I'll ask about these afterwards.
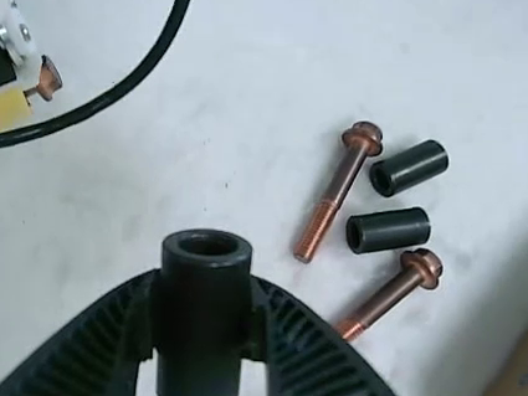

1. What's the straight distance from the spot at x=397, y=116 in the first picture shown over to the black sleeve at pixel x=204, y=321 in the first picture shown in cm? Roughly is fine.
21
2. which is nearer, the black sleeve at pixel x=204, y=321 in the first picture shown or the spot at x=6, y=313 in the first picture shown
black sleeve at pixel x=204, y=321 in the first picture shown
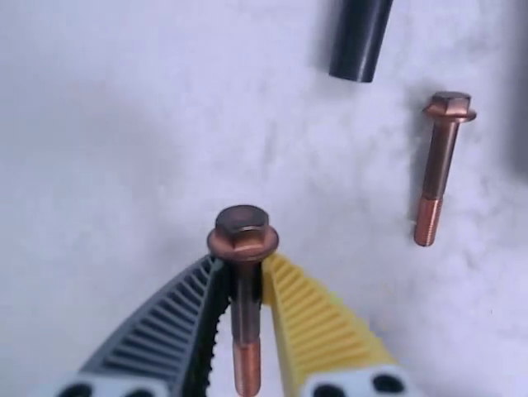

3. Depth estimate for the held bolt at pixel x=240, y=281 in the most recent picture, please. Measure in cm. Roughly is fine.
12
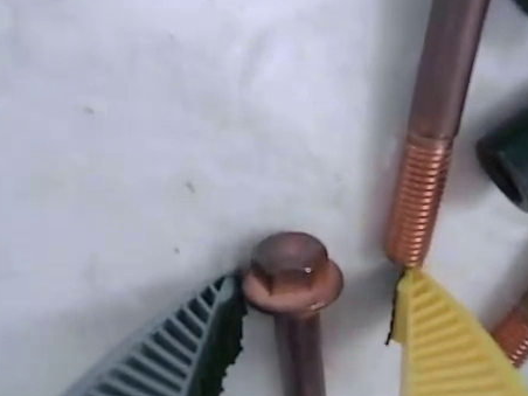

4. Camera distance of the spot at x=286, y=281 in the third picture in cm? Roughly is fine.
11
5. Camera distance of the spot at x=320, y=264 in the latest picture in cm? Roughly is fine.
12
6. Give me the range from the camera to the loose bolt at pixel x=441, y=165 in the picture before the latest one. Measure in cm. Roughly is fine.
17
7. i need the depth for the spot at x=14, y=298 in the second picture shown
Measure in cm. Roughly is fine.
21
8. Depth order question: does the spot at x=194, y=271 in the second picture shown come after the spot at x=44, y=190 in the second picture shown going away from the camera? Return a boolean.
False
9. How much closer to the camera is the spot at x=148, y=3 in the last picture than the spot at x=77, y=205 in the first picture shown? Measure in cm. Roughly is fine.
14
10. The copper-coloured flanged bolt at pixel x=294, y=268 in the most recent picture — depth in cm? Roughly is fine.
11
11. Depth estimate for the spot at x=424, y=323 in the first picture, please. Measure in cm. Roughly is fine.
26
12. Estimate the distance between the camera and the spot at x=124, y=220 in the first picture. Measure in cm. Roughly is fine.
24
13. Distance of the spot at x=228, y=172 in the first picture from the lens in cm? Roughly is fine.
26
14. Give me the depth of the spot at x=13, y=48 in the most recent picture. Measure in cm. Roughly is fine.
11
